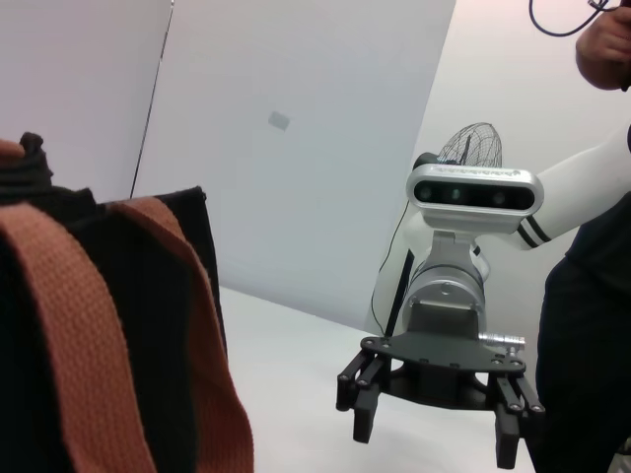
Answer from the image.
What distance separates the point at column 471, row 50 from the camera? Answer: 196.7 cm.
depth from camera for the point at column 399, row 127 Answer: Roughly 81.0 cm from the viewpoint.
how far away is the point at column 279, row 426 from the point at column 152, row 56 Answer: It's about 56.3 cm.
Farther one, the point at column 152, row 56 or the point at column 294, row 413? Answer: I'd go with the point at column 152, row 56.
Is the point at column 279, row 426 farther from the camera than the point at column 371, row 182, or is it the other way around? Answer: The point at column 371, row 182 is deeper.
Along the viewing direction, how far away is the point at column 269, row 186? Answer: Estimated at 85.5 cm.
